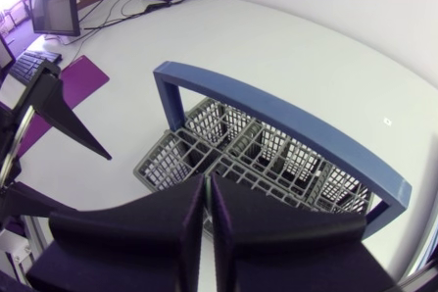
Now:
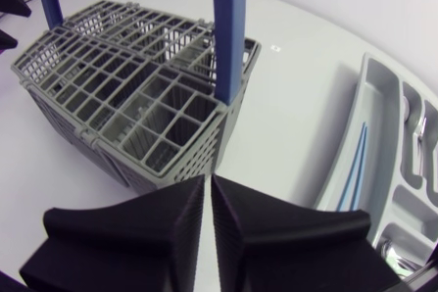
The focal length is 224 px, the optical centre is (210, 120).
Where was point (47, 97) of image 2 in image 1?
hidden
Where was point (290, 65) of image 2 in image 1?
[399, 139]
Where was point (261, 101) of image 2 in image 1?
hidden
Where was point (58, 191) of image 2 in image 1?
[211, 264]
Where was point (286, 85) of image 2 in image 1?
[397, 163]
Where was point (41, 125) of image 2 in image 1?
hidden
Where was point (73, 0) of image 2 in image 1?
[173, 33]
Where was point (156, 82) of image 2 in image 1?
hidden
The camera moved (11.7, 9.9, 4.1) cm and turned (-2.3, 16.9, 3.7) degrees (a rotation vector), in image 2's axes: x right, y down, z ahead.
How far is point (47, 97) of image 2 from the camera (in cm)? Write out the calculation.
Match in image 1: hidden, so can't triangulate
Depth by eye ≈ 13.8 cm
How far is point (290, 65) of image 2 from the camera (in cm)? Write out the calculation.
Match in image 1: (399, 139)
Lens distortion: too large to triangulate
Depth by eye ≈ 36.5 cm
